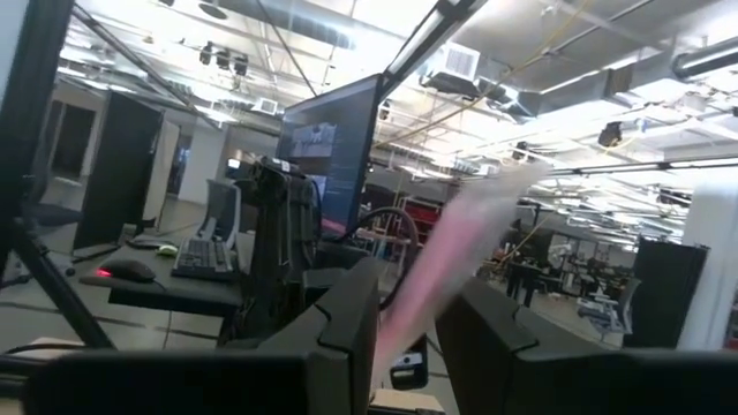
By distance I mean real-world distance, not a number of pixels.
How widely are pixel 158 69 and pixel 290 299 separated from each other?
5.373 m

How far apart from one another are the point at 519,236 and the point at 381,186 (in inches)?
79.78

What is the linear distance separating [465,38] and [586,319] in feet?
13.939

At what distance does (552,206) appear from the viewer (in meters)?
5.555

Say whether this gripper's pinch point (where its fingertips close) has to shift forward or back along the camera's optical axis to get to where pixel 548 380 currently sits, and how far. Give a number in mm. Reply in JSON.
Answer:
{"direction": "back", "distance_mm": 60}

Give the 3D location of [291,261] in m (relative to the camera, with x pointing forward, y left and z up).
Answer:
(0.520, 0.109, -0.070)

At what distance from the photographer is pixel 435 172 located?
5.471m

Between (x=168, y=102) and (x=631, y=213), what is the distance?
6626 millimetres

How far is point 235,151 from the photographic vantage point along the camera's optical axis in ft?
16.428

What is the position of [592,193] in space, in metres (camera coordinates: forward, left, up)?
(5.450, -3.253, 0.251)

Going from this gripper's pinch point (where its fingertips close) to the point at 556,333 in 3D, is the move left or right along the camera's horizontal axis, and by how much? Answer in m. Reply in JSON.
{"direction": "right", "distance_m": 0.021}

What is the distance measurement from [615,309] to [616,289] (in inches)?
15.97

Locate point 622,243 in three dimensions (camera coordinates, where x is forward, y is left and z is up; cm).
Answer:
(546.4, -370.7, -49.3)

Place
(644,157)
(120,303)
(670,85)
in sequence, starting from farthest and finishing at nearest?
(644,157) > (670,85) > (120,303)

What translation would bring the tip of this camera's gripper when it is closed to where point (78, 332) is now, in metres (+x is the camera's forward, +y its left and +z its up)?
(0.431, 0.433, -0.159)

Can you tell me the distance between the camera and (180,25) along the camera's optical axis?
4.463 m

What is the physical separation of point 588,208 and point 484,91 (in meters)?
2.629

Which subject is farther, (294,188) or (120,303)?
(120,303)

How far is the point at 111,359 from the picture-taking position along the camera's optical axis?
35 mm

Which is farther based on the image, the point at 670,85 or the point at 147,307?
the point at 670,85

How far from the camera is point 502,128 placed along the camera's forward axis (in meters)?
5.176

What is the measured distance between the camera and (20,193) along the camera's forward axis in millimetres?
514

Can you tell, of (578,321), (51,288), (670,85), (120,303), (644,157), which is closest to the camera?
(51,288)

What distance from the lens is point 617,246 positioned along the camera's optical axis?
5.463m

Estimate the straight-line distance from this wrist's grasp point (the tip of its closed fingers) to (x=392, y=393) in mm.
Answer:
746

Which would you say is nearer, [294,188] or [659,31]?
[294,188]

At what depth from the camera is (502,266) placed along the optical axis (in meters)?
5.036
